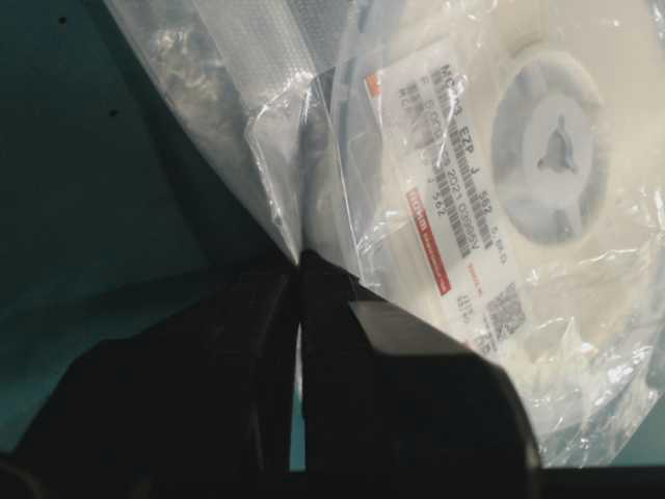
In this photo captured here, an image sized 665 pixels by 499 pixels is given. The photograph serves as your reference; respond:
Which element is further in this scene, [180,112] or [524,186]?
[524,186]

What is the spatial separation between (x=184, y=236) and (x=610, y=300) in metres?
0.145

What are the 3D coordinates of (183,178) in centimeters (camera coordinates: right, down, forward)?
(-2.7, -1.3, 13.1)

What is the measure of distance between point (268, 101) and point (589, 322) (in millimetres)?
124

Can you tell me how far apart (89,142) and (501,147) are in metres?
0.112

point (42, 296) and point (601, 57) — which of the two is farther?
point (601, 57)

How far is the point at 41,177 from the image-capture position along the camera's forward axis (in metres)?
0.113

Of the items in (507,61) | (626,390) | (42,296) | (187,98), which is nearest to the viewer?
(42,296)

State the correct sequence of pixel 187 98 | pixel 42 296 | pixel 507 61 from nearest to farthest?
pixel 42 296, pixel 187 98, pixel 507 61

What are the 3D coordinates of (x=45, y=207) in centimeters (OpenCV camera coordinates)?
(-4.8, -0.7, 11.4)

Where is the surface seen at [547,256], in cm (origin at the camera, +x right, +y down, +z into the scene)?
(6.7, 0.3, 19.4)

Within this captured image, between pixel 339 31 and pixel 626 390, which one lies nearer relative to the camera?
pixel 339 31

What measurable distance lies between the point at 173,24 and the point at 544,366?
141mm

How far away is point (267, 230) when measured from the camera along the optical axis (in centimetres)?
15.7

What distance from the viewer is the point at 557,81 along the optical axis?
18.8 cm

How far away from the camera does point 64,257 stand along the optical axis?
117mm

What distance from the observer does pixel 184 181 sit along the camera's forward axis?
13.0 centimetres

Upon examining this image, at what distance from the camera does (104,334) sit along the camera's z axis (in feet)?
0.403

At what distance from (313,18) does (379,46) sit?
0.061ft

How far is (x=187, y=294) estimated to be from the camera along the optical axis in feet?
0.454

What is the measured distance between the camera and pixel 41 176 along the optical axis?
0.113m

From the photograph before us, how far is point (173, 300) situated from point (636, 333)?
0.527 feet

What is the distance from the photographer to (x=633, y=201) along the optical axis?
0.211m
